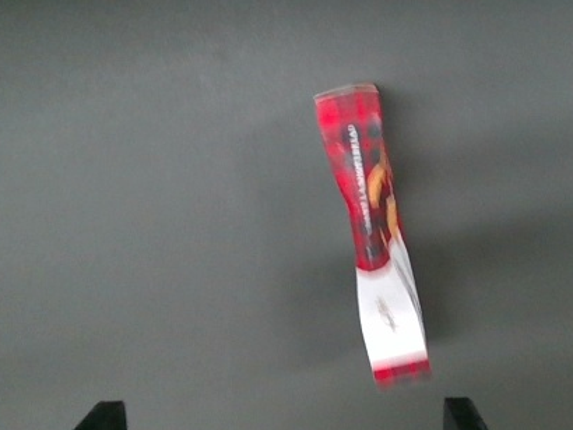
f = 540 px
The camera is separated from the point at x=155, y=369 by 506mm.
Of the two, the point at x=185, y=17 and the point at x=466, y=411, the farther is the point at x=185, y=17.
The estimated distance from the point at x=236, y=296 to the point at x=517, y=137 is 273mm.
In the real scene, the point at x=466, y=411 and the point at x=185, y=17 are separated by 388mm, point to point.
